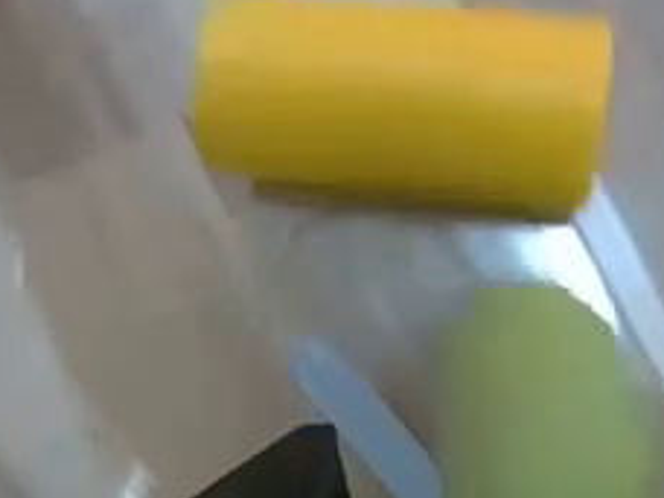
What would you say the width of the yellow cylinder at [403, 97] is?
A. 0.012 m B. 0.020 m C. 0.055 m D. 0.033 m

D.

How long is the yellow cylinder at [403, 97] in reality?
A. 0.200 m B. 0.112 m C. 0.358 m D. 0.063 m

D.

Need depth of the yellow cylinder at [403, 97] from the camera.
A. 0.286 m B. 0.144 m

B.

